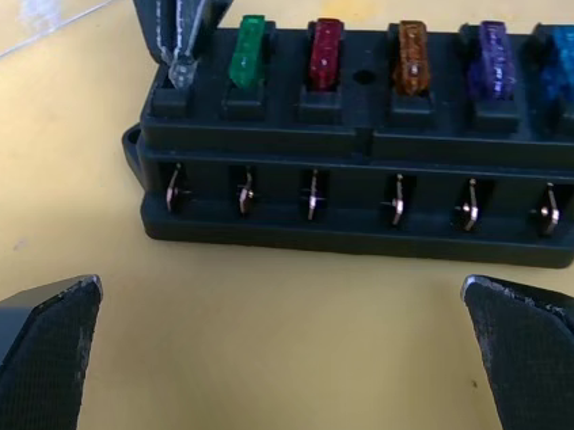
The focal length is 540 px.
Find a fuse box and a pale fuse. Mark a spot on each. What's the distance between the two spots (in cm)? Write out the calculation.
Fuse box: pixel (368, 156), depth ≈ 11.0 cm
Pale fuse: pixel (181, 71), depth ≈ 11.2 cm
Gap in the image plane ≈ 4.2 cm
Depth gap = 11.2 - 11.0 = 0.2 cm
Distance = √(gap in the image plane² + depth gap²) = √(4.2² + 0.2²) = 4.2 cm
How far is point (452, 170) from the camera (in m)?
0.107
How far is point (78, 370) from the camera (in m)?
0.085
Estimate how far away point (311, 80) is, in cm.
11.0
